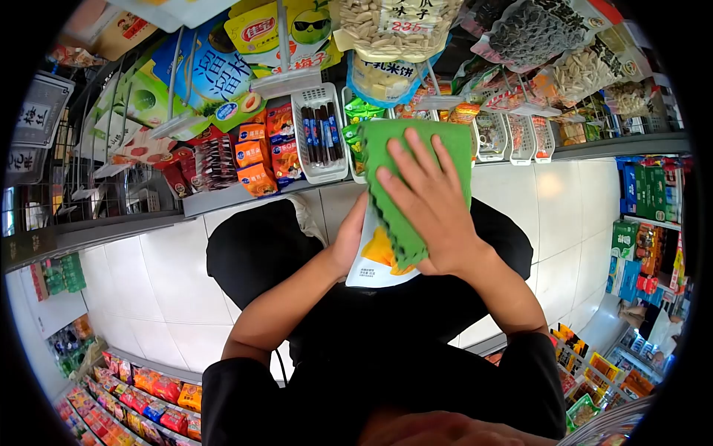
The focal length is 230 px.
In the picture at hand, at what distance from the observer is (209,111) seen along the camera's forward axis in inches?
12.63

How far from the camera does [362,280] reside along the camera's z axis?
0.281 metres

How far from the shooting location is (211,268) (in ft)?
1.033

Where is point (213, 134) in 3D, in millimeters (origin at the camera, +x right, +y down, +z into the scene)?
(-412, -273, 558)

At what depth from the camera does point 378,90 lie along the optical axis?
18.05 inches

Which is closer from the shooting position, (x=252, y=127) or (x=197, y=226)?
(x=252, y=127)

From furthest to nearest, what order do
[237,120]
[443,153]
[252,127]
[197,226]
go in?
[197,226]
[252,127]
[237,120]
[443,153]

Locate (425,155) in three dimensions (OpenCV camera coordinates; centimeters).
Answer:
(7.3, -6.7, 20.6)

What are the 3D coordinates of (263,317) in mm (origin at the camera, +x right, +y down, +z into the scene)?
(-124, 131, 291)

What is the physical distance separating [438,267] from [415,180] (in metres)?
0.097

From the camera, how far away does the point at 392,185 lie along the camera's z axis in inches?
7.85

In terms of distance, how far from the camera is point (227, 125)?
0.379 m

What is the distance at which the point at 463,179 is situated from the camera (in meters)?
0.244

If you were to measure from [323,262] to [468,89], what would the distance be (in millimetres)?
436

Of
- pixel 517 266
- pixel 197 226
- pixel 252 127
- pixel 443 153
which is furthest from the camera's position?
pixel 197 226

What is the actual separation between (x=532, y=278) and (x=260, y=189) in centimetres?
125.1

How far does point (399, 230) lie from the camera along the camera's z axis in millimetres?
199

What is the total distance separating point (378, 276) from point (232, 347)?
256 mm

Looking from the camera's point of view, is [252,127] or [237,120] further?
[252,127]

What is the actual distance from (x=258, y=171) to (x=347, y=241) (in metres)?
0.440

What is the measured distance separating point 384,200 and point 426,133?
0.088m

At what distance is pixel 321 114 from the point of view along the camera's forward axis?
0.653 metres

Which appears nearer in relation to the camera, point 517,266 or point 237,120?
point 517,266
